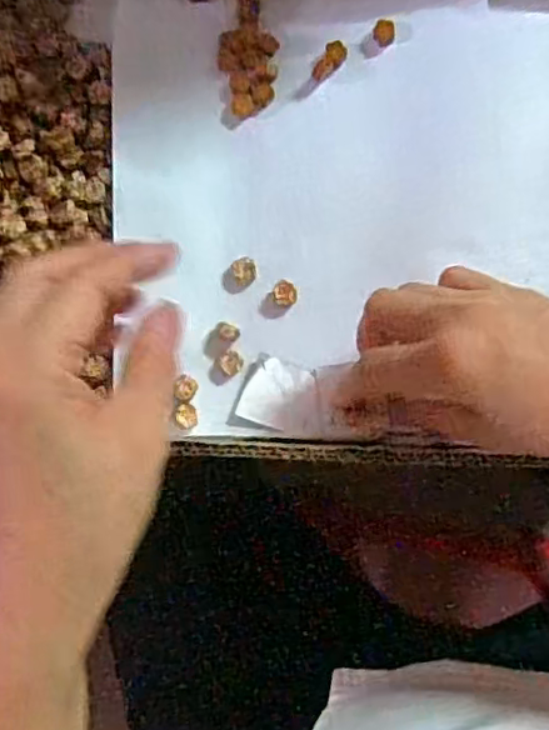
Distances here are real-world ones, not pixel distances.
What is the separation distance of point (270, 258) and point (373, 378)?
97 millimetres

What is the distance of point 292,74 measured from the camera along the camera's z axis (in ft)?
1.275

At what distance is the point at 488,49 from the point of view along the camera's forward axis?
15.20 inches

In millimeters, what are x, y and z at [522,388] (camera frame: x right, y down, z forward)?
(95, 10, 279)

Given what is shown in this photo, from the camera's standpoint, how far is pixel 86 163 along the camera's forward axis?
1.208 feet

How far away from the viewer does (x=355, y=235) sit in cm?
38.8

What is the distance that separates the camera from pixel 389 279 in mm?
386

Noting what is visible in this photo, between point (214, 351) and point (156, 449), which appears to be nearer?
point (156, 449)

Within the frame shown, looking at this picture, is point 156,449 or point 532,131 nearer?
point 156,449

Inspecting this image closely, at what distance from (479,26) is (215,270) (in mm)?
182

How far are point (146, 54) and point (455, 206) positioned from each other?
17.2 centimetres

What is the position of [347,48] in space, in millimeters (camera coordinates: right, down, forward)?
(38, -160, 388)

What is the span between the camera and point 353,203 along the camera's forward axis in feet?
1.276

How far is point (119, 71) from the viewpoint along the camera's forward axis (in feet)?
1.223

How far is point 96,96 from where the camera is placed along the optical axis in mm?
374

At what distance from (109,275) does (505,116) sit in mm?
236

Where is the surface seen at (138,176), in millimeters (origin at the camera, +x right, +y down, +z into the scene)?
(-67, -91, 374)

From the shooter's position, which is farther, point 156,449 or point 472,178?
point 472,178

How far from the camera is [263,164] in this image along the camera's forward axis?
15.32 inches

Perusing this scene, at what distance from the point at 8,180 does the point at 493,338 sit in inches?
9.25

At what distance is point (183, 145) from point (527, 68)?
0.179 meters
